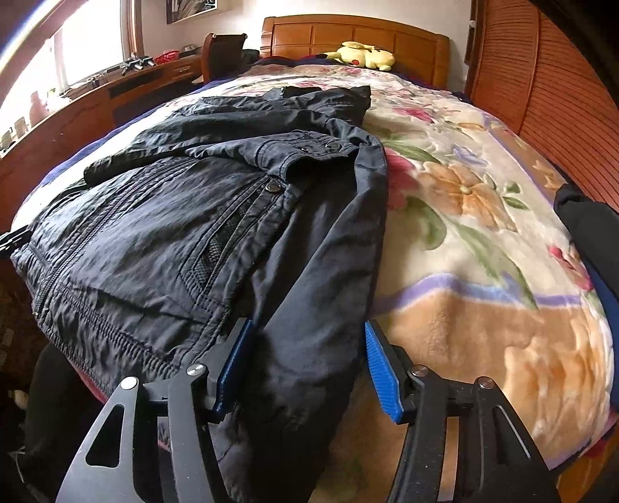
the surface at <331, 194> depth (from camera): 21.0cm
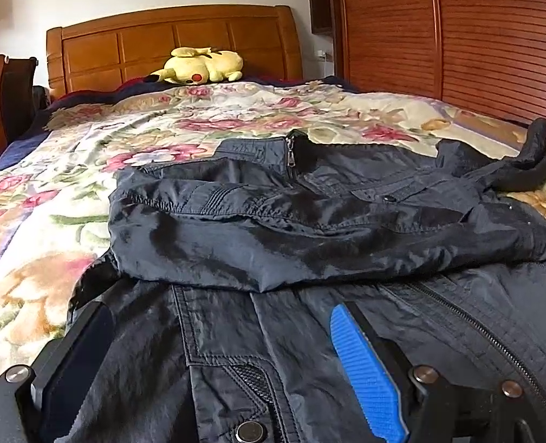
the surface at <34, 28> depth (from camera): 128.2cm
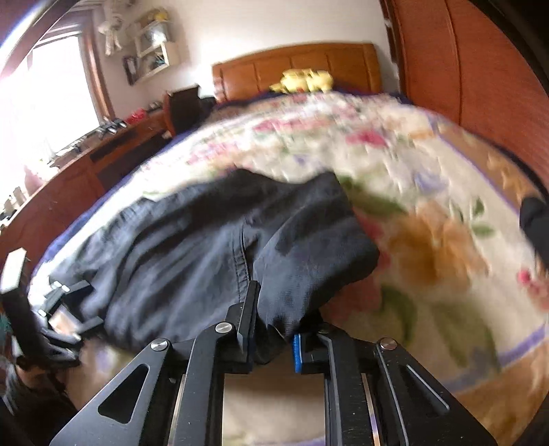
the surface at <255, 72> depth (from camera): 142.3cm
